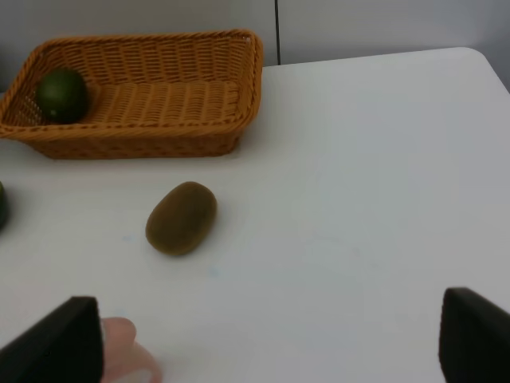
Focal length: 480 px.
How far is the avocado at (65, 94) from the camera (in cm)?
57.4
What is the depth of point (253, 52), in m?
0.591
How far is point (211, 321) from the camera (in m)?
0.417
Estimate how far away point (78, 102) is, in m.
0.603
